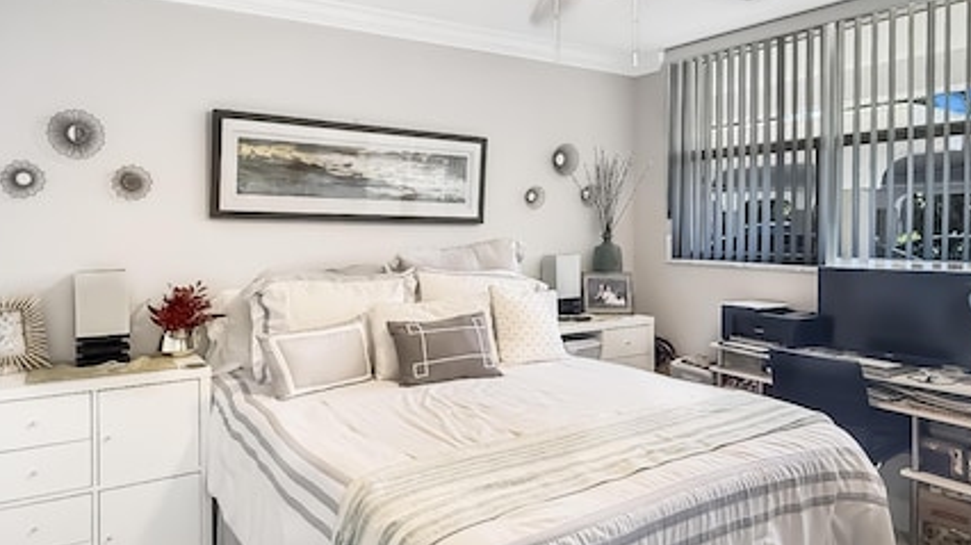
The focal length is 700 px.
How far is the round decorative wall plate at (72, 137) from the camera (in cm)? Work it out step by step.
Endpoints: (47, 133), (104, 133)
Actual size ~ 24.0 cm
Apparent size = 104 - 47 = 57 px
Distance from the camera = focal length * actual size / apparent size = 700 * 24.0 / 57 = 294.7 cm
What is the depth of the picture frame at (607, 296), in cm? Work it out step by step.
Endpoints: (583, 293), (632, 293)
Actual size ~ 31.2 cm
Apparent size = 632 - 583 = 49 px
Distance from the camera = focal length * actual size / apparent size = 700 * 31.2 / 49 = 445.7 cm
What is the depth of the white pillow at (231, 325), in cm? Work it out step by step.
Endpoints: (230, 288), (227, 371)
Actual size ~ 36.6 cm
Apparent size = sqrt((230 - 227)**2 + (371 - 288)**2) = 83 px
Distance from the camera = focal length * actual size / apparent size = 700 * 36.6 / 83 = 308.7 cm
